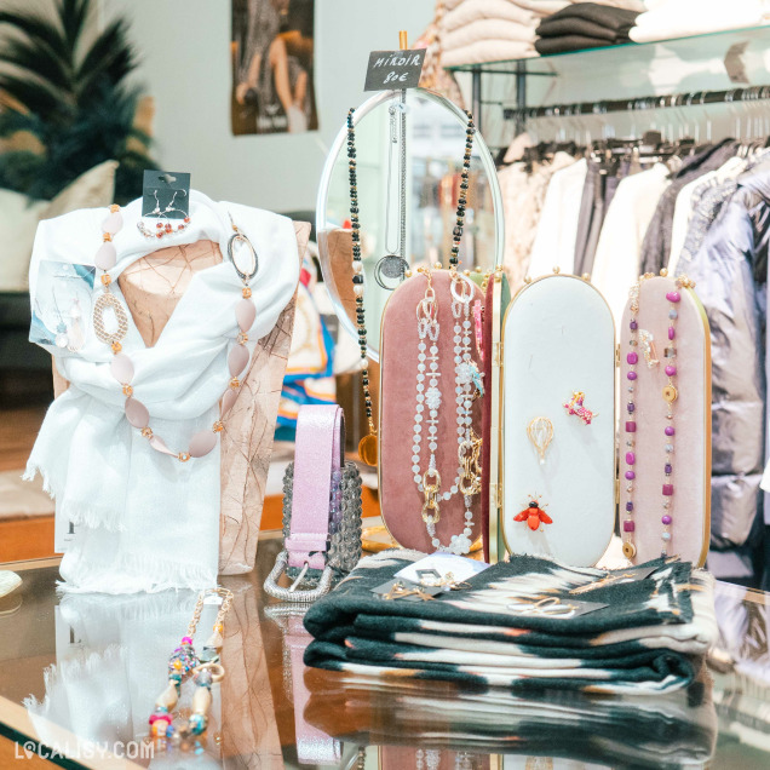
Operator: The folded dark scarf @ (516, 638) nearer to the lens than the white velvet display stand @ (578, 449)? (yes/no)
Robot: Yes.
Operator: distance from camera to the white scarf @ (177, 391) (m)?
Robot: 1.53 m.
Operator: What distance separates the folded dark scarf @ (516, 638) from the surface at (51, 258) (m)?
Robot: 0.64 m.
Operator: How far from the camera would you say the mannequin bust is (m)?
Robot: 1.60 m.
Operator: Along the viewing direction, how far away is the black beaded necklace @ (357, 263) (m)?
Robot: 1.74 m.
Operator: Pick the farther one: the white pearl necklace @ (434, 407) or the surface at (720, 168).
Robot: The surface at (720, 168).
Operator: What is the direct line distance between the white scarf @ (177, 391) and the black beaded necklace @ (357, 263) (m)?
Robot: 0.32 m.
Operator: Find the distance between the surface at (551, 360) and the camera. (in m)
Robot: 1.48 m.
